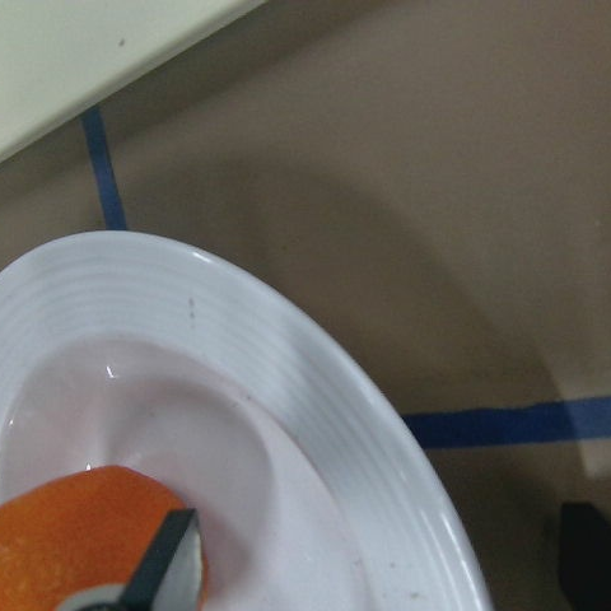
What sign is the orange at pixel (79,533)'s horizontal offset from centre if leftward counts as positive, negative or positive? Answer in JSON.
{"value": "positive"}
Would turning the camera right reduce the error in centring the orange at pixel (79,533)? Answer in JSON.
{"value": "no"}
